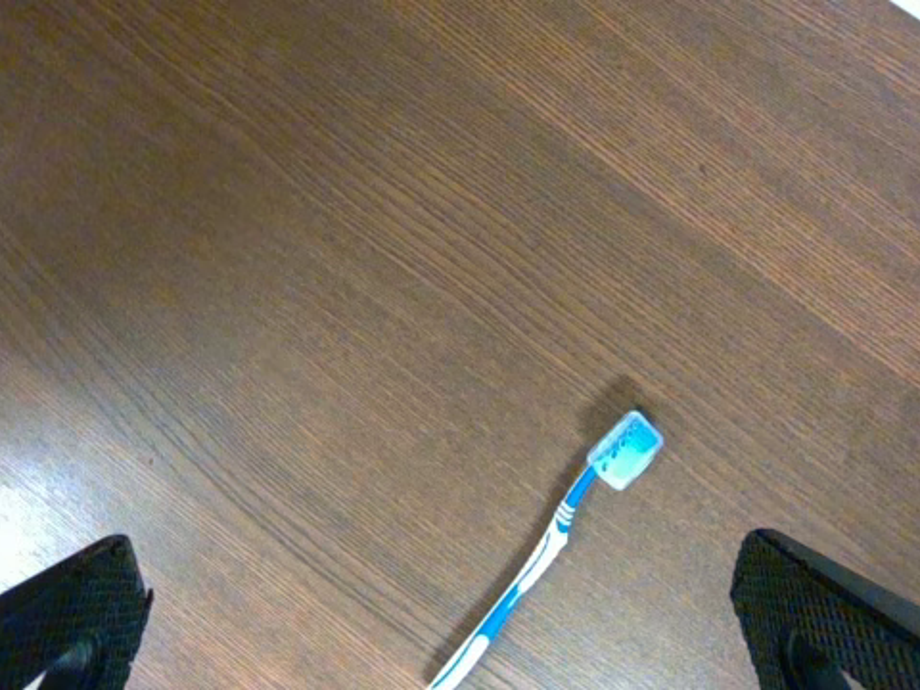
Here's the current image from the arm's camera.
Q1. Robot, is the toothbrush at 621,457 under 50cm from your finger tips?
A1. yes

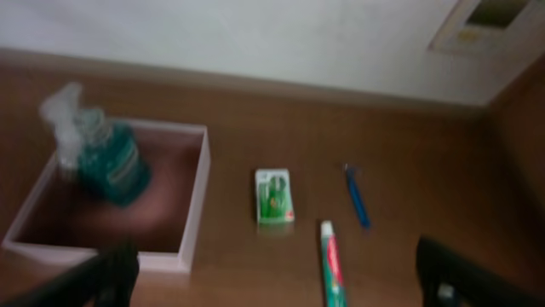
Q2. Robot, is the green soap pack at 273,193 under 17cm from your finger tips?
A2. no

